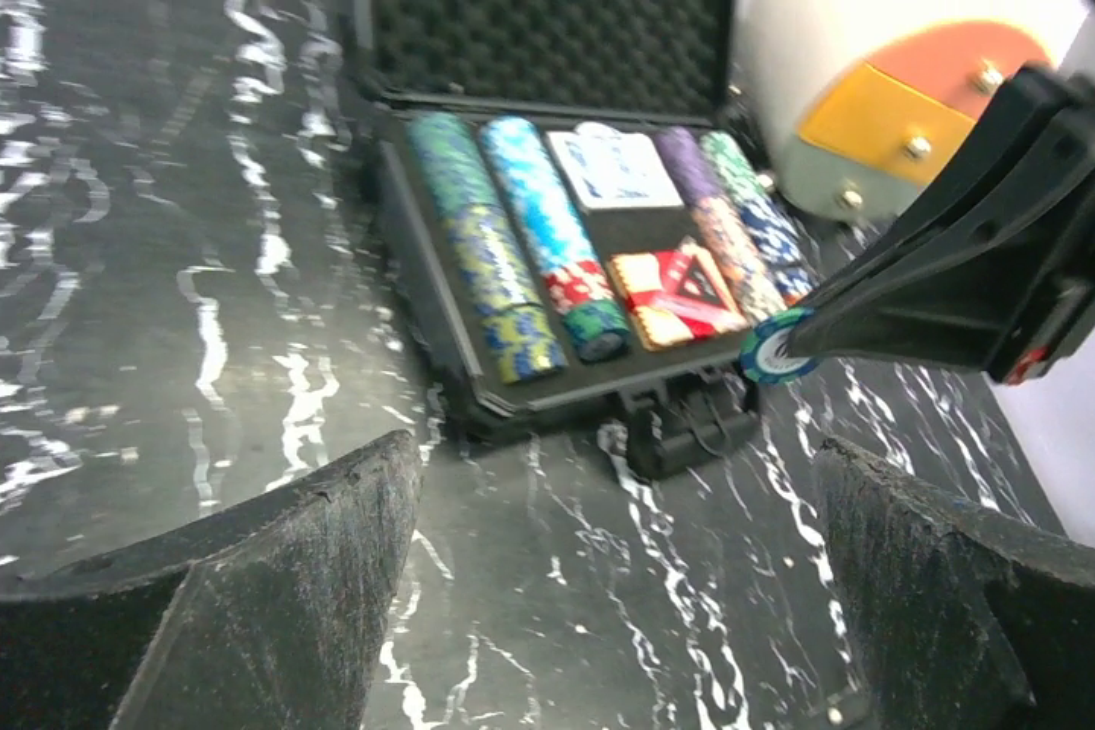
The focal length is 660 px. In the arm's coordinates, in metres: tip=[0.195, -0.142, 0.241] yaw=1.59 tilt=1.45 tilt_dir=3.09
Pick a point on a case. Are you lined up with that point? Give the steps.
Case: at (558, 61)
Where the gripper would land, going straight down: (371, 619)
Offset right in the picture ≈ 0.043 m
Offset up in the picture ≈ 0.390 m
Picture right, in the arm's axes = (cos(yaw), sin(yaw)) = (cos(1.59), sin(1.59)) = (-0.019, 1.000)
Picture up, in the arm's axes = (-sin(yaw), cos(yaw)) = (-1.000, -0.019)
Move = offset right × picture right + offset up × picture up = 0.043 × (-0.019, 1.000) + 0.390 × (-1.000, -0.019) = (-0.391, 0.036) m
Target = tip + move = (0.195, -0.142) + (-0.391, 0.036) = (-0.196, -0.106) m
Distance to move = √((-0.391)² + 0.036²) = 0.393 m
Lined up (within 0.02 m)? 0.393 ≥ 0.02, so no
